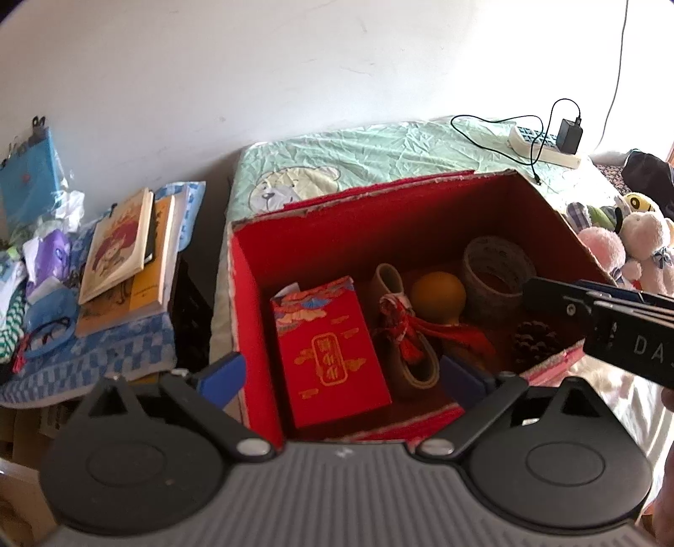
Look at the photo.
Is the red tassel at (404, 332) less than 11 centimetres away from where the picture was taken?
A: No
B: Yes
A: No
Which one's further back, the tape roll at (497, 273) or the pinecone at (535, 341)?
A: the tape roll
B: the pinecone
A: the tape roll
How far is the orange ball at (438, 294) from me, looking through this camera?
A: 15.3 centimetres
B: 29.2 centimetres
B: 29.2 centimetres
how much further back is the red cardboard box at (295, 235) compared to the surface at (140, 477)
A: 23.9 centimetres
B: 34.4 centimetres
A: 23.9 centimetres
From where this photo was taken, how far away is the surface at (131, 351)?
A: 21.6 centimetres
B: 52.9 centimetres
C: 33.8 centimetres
C: 33.8 centimetres
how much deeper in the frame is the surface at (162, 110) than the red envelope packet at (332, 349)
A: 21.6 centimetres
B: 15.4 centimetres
A: 21.6 centimetres
